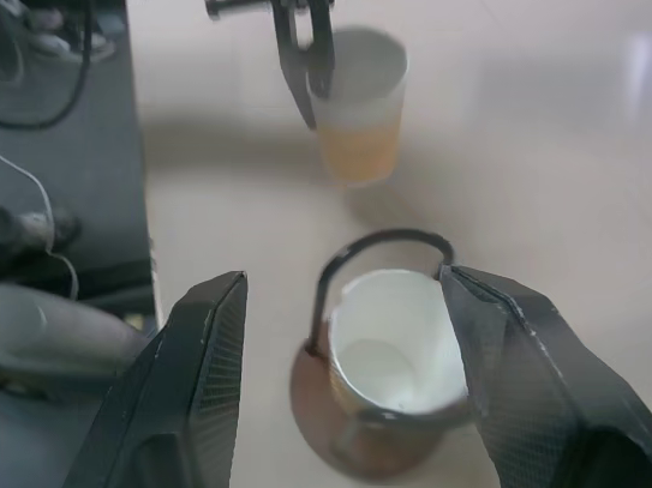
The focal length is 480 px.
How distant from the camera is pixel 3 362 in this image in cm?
38.0

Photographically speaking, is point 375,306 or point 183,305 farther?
point 375,306

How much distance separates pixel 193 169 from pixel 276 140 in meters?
0.07

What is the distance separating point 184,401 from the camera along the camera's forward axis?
0.200ft

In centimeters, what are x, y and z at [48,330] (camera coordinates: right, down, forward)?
(-25.3, 7.9, 41.9)

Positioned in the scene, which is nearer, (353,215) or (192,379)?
(192,379)

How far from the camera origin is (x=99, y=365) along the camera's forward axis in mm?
493

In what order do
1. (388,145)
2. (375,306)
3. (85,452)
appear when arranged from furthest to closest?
(388,145), (375,306), (85,452)

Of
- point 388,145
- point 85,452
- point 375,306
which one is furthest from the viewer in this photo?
point 388,145

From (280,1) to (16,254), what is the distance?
1042 millimetres

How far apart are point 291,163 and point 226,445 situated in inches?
13.18

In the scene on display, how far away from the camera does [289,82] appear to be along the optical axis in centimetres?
29.5

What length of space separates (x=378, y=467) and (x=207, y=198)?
0.23m

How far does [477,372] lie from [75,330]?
467 mm

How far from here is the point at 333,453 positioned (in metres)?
0.28

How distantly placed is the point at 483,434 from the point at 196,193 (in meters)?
0.33

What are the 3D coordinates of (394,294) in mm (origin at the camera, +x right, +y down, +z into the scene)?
(35, 26, 246)

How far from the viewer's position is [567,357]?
6.6 centimetres

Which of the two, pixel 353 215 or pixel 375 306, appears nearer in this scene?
pixel 375 306

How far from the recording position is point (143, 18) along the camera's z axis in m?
0.47

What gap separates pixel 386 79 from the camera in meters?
0.29

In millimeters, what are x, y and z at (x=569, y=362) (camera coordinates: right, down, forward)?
(33, 16, 66)

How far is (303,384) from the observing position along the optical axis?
30.1 centimetres
